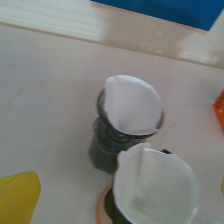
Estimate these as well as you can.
### how much do we translate the arm in the plane perpendicular to the gripper's axis to target the white coffee filter at (158, 186)
39 mm right, then 129 mm down

### Where along the depth axis is the white coffee filter at (158, 186), counting from the camera?
251 mm

